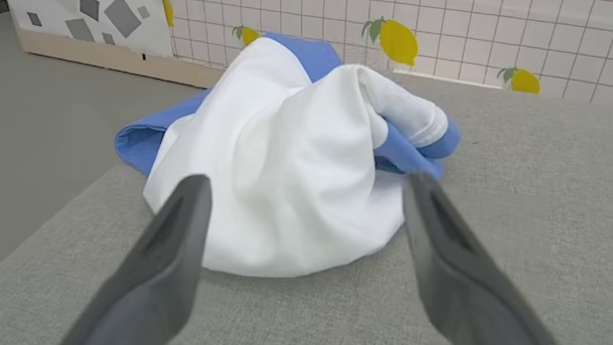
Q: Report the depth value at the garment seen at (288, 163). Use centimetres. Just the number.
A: 24.3
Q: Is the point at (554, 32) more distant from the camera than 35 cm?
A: Yep.
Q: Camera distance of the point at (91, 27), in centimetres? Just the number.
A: 126.4
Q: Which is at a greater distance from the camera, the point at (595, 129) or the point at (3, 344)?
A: point at (595, 129)
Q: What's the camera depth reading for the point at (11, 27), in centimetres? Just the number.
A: 164.9
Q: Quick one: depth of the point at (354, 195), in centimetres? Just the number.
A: 25.9
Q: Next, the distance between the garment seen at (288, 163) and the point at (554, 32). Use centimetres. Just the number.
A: 82.1
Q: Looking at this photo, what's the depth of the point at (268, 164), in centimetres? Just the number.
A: 25.4
